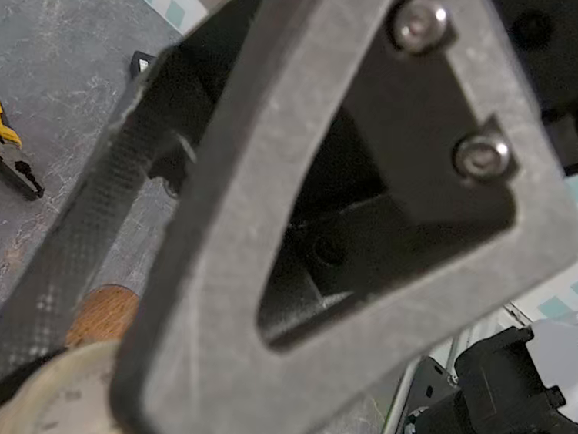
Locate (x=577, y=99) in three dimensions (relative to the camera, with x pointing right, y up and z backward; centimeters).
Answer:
(4.8, 1.8, -9.7)

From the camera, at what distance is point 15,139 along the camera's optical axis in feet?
1.42

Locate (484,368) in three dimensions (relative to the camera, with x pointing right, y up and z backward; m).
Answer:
(0.152, -0.114, -0.438)

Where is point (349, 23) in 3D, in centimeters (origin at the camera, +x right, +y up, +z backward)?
(0.7, 2.3, -6.7)

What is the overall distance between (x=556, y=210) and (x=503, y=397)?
0.38m

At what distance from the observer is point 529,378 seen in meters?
0.42

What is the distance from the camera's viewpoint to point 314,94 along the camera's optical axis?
2.50 inches

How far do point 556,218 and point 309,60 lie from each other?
4.7 cm

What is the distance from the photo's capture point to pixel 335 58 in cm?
6.5

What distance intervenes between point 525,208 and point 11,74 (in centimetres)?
54.7

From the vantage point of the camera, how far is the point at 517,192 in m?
0.08

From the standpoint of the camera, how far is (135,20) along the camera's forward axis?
69.3 cm

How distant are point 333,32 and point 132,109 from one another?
0.176 ft

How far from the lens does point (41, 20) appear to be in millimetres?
581

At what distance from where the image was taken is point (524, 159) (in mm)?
82

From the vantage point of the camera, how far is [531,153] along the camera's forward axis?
0.269ft
